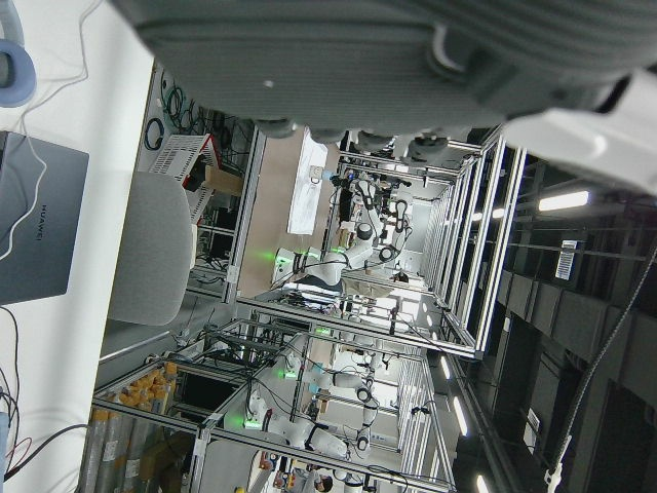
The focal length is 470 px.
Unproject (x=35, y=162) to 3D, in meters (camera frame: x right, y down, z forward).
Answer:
(-0.553, -0.153, 0.888)

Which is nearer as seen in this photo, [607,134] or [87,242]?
[607,134]

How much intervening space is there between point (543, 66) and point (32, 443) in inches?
46.92

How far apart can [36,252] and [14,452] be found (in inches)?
16.33

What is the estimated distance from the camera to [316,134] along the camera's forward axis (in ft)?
0.578

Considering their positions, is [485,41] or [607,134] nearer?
[485,41]

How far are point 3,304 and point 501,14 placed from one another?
3.438 feet

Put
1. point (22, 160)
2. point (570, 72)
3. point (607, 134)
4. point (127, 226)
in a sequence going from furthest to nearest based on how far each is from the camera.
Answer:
point (127, 226) > point (22, 160) > point (607, 134) > point (570, 72)

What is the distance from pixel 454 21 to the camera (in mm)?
83

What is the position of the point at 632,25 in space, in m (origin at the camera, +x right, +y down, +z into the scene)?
(0.048, -0.035, 0.075)

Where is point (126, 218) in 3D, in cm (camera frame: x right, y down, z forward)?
(-49.0, -6.3, 114.3)

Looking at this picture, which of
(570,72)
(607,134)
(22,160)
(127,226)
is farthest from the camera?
(127,226)

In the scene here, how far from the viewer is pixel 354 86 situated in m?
0.105

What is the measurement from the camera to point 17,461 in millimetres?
964

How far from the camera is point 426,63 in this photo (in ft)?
0.314

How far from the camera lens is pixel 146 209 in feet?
3.758

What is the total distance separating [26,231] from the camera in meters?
0.898

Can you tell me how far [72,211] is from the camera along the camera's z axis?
3.144ft

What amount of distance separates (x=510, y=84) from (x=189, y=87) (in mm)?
73

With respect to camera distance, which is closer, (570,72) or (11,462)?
(570,72)

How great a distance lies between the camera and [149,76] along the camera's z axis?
3.444ft

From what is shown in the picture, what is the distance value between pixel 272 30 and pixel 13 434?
45.02 inches
